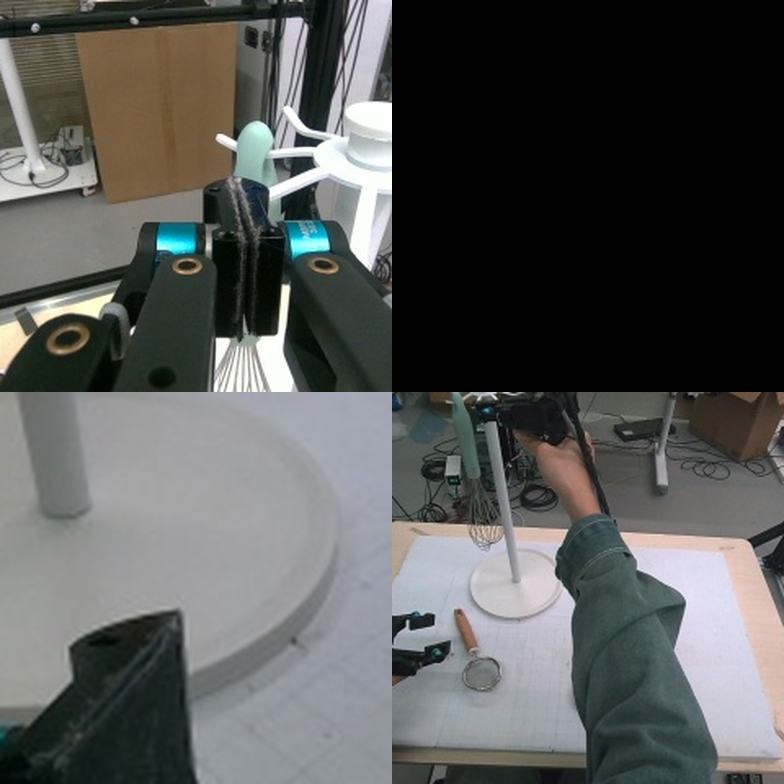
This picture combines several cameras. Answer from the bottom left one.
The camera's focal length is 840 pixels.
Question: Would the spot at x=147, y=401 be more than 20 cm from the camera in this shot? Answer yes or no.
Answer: yes

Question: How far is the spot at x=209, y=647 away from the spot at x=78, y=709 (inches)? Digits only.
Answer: 7.8

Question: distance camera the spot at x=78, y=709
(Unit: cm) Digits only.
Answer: 7.9

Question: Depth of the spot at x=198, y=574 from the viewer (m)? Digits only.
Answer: 0.305

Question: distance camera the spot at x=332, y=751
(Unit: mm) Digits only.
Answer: 252

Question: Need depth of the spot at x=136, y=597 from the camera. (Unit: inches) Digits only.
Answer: 11.6

